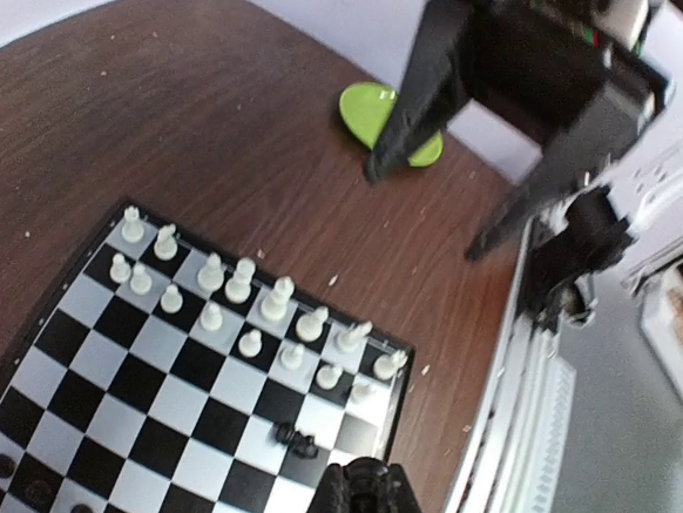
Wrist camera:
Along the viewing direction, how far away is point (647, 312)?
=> 56.4 centimetres
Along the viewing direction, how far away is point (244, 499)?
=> 21.7 centimetres
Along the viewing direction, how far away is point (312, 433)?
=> 25.9 centimetres
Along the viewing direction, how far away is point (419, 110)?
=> 13.7 centimetres
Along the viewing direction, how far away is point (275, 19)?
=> 56.8 centimetres
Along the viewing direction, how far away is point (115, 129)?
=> 34.0 centimetres
